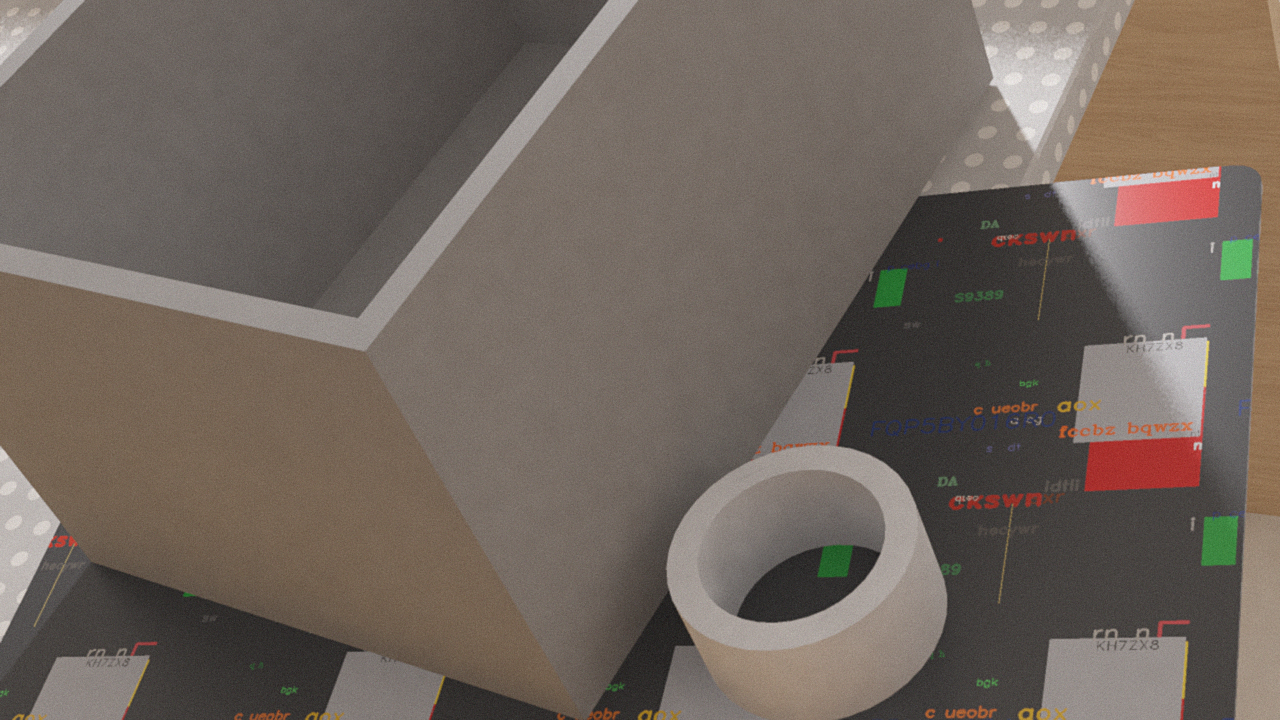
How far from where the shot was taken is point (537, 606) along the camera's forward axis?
0.855 meters

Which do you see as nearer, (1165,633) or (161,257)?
(1165,633)

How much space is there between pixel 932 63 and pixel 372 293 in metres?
0.309

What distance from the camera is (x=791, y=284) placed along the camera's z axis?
0.970 meters

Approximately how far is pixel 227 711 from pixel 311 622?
0.053 meters

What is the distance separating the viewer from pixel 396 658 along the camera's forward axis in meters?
0.952

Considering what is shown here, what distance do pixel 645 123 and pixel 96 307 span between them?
8.72 inches

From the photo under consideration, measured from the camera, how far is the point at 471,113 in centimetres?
121.6

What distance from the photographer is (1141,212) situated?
3.258ft

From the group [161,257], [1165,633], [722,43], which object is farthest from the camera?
[161,257]

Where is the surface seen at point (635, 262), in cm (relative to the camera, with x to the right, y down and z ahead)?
(-0.2, -3.8, 87.1)

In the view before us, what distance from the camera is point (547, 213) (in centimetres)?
82.0

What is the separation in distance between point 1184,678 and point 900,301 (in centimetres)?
25.2

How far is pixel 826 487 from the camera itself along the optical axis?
2.918 feet

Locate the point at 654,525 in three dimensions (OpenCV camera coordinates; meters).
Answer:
(0.006, 0.068, 0.913)

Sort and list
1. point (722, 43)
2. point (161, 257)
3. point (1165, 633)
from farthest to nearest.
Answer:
point (161, 257) > point (722, 43) > point (1165, 633)

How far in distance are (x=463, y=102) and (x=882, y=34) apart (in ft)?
0.976

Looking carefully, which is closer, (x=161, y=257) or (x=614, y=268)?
(x=614, y=268)

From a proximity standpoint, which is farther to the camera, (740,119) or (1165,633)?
(740,119)

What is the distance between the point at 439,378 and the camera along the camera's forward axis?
0.785 metres

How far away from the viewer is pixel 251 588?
3.212 ft

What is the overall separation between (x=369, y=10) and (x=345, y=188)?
0.093m

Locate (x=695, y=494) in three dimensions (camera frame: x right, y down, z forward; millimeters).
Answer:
(23, 57, 934)
